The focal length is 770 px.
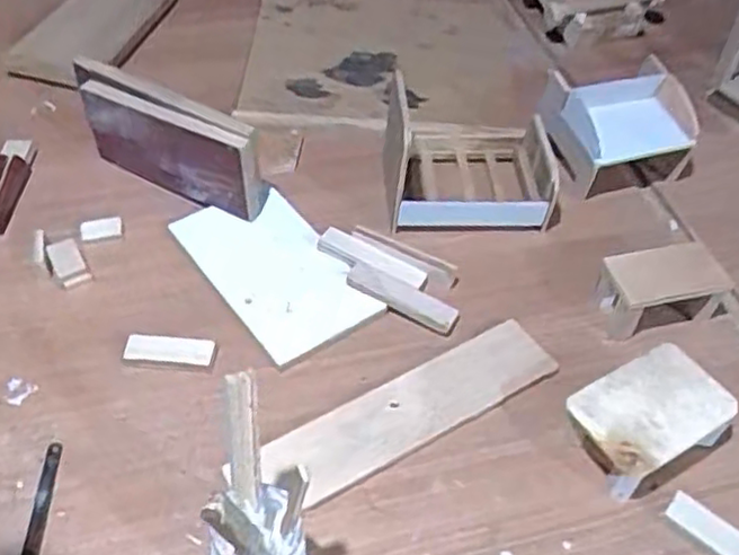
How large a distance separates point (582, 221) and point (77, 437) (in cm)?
55.7

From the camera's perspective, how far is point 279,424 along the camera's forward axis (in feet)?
2.133

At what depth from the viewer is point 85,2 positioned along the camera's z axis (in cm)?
100.0

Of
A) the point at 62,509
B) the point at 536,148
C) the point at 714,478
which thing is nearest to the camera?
the point at 62,509

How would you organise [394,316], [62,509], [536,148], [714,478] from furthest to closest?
1. [536,148]
2. [394,316]
3. [714,478]
4. [62,509]

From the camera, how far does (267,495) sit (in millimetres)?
517

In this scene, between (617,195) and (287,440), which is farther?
(617,195)

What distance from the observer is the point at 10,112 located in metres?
0.877

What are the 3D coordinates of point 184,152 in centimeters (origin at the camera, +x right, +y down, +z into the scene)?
(-18.1, -12.2, 75.0)

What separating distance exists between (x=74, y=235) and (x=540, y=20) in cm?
71.5

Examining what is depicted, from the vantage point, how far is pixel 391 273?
0.744 meters

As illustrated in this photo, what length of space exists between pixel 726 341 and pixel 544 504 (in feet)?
0.827

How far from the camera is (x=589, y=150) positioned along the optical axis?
2.707 ft

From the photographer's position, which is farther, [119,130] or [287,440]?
[119,130]

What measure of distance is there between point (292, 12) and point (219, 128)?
14.01 inches

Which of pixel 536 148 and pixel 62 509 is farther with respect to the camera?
pixel 536 148

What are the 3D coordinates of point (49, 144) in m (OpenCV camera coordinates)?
(-0.362, -0.150, 0.859)

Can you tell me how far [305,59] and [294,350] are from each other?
1.372 feet

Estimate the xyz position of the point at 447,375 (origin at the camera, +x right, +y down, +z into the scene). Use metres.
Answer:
(0.069, 0.087, 0.688)

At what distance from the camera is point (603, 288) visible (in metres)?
0.756

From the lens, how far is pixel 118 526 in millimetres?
583

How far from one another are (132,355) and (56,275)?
0.120 metres

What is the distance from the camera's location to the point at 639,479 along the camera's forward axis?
0.633 m
